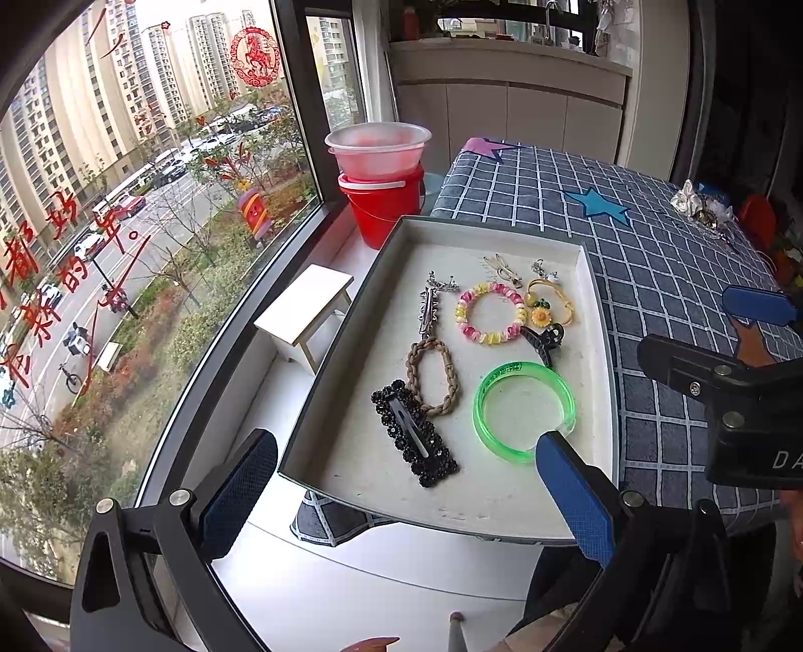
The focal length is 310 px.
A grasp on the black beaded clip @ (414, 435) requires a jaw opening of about 2.9 centimetres.
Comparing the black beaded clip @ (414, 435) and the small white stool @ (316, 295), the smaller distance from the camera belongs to the black beaded clip.
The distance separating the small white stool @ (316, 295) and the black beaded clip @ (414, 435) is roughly 73.5 centimetres.
